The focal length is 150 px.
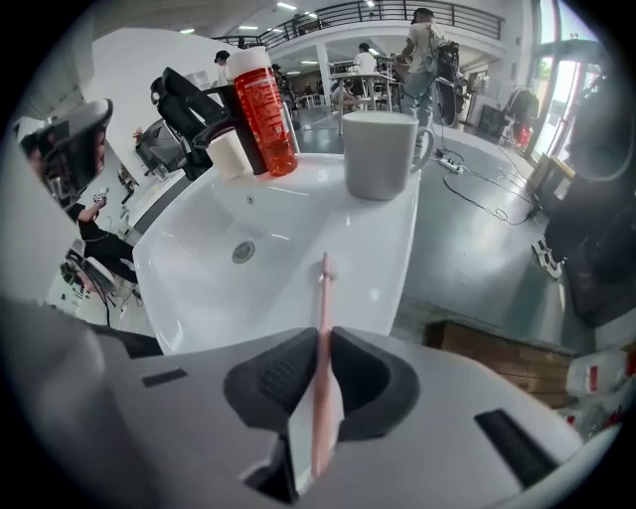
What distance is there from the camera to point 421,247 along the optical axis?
67.0cm

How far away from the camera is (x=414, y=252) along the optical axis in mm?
665

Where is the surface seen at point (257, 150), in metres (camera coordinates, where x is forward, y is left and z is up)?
(0.245, 0.130, 0.201)

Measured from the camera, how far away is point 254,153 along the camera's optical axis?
0.250 metres

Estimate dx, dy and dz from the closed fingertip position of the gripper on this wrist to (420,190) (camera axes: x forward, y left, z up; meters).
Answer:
(0.799, -0.686, 0.497)

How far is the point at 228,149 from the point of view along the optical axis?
0.823 ft

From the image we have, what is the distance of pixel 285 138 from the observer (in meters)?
0.222

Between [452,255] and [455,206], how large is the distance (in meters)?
0.441

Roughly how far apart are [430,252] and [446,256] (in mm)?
87

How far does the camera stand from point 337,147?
1.476 m

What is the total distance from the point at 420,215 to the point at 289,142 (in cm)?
83.8

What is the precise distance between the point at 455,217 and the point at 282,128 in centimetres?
103.4

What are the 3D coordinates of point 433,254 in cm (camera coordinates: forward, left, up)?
(63.9, -53.4, -0.4)

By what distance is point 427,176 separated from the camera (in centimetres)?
99.3

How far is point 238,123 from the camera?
0.199 meters

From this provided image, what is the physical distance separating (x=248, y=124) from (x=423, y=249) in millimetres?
806

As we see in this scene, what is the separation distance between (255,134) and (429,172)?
1.379m

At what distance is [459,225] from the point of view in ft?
2.319

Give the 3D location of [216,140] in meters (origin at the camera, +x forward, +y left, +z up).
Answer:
(0.234, 0.232, 0.241)
